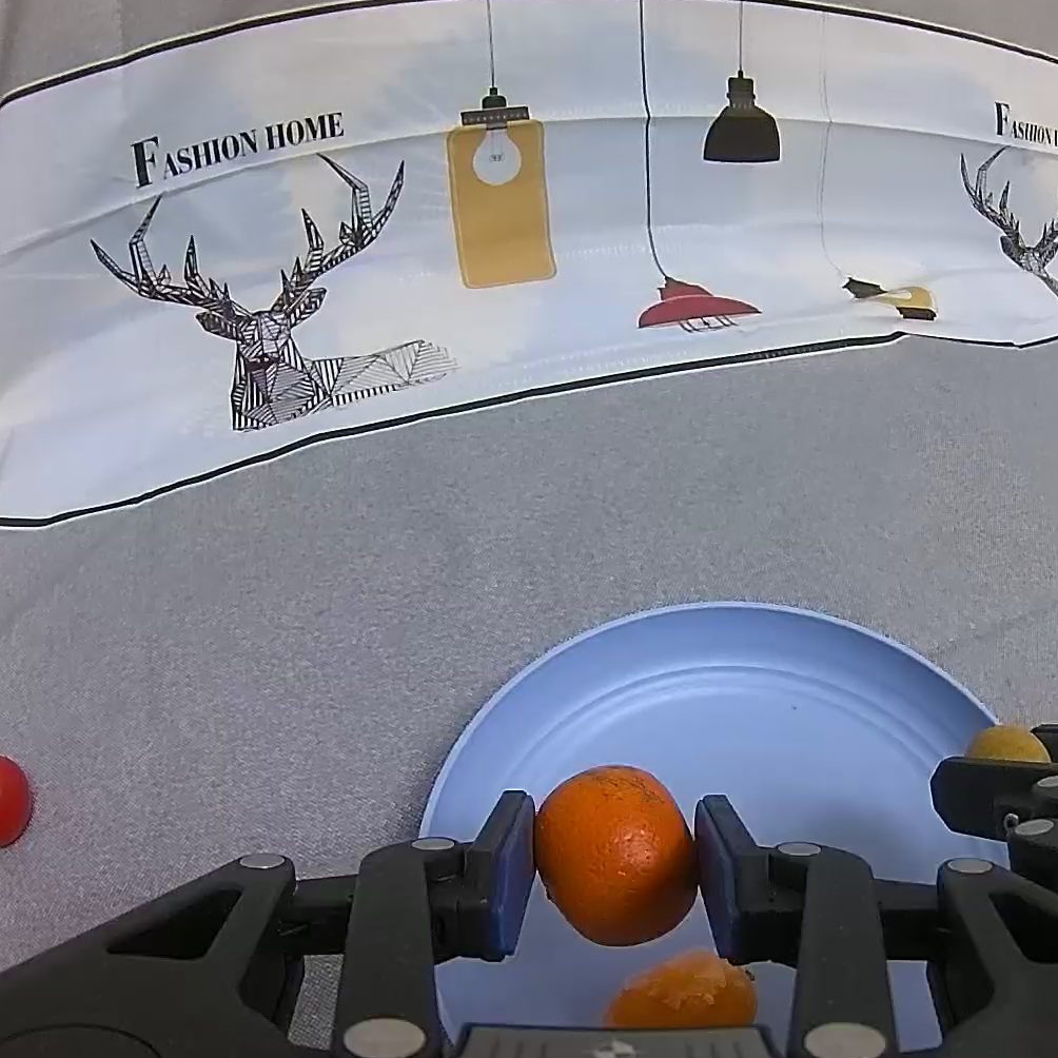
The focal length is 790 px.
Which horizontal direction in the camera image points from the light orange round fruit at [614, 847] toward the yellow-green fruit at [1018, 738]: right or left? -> right
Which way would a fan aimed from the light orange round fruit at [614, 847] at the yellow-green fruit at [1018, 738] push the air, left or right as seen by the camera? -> right
